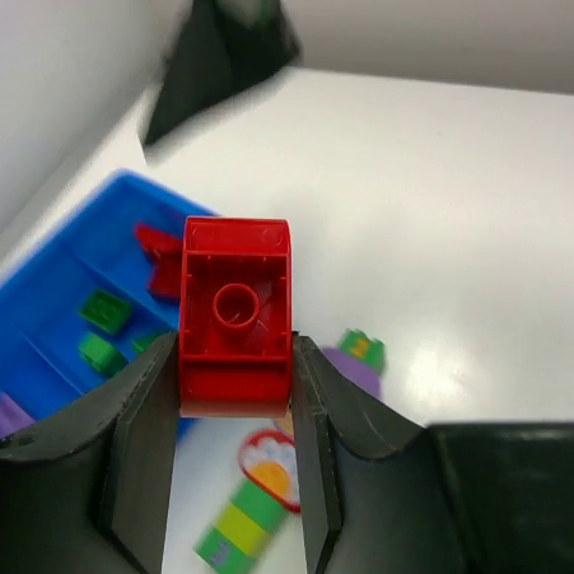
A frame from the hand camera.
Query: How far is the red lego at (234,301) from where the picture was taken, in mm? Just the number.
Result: 144
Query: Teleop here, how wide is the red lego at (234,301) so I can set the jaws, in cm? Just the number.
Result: 3.1
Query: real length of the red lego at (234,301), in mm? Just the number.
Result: 58
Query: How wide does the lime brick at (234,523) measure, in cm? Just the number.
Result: 1.9
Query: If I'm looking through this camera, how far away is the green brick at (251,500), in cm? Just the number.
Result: 33.5
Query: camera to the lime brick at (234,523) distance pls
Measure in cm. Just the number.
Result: 32.9
